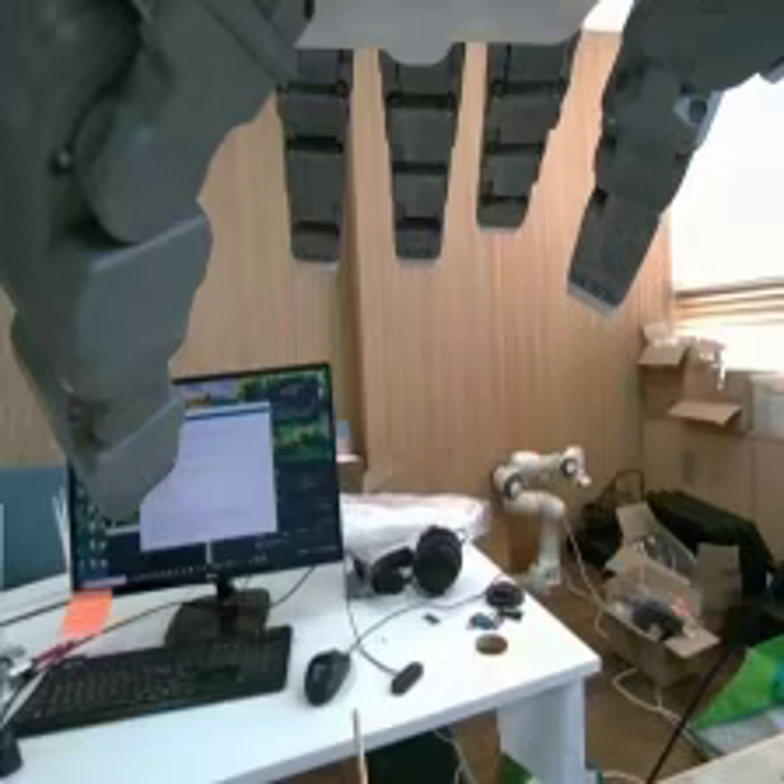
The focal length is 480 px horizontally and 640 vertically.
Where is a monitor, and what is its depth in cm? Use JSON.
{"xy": [211, 481], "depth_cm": 99.1}
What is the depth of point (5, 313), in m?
2.285
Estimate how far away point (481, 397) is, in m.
2.797
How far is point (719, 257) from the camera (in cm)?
287.8
